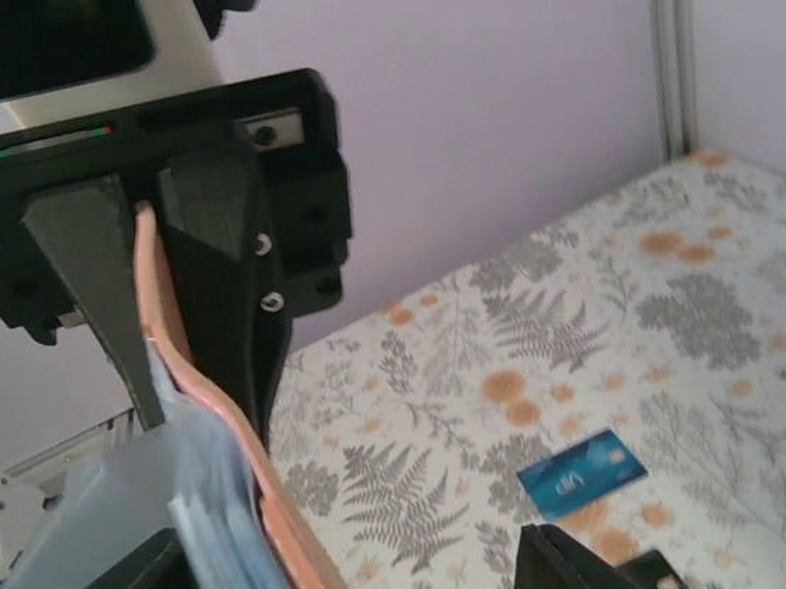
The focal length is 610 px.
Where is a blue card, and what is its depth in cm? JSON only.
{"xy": [568, 479], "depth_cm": 47.2}
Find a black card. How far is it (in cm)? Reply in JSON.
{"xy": [651, 571], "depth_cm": 39.9}
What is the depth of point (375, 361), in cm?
66.6
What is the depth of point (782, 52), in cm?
57.1
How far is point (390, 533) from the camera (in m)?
0.499
